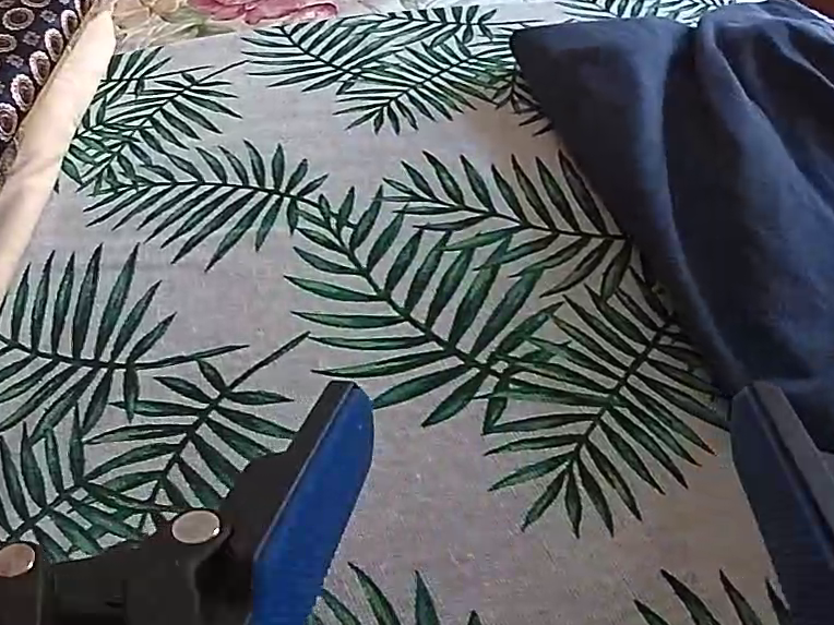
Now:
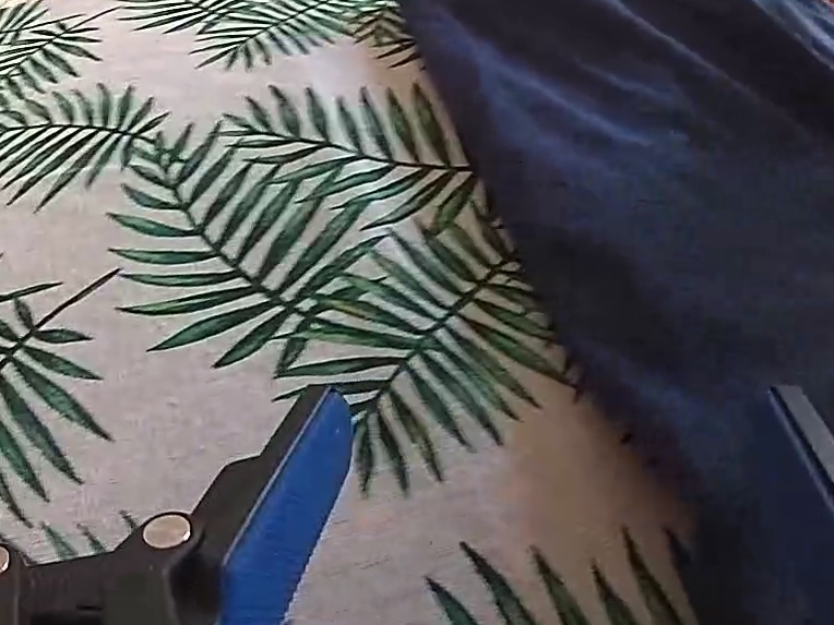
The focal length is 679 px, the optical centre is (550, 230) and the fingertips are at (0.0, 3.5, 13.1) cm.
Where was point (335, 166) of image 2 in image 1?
[504, 235]
